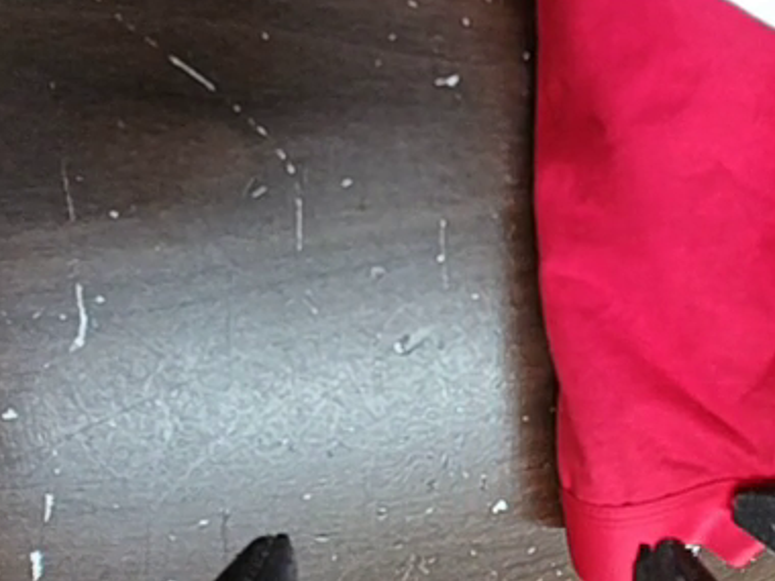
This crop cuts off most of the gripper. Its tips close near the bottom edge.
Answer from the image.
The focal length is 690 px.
Prompt: For alignment with the red fabric at (700, 141), would you move the gripper left or right?
A) right B) left
Response: A) right

Prompt: How much more forward travel do the fingers need to be level with the red fabric at (700, 141)?
A) 43 millimetres B) 89 millimetres C) 62 millimetres
Response: B) 89 millimetres

Prompt: How far do you have to raise or lower the gripper, in its own frame, to point straight at the red fabric at (700, 141)?
A) down by 38 millimetres B) up by 38 millimetres
Response: B) up by 38 millimetres

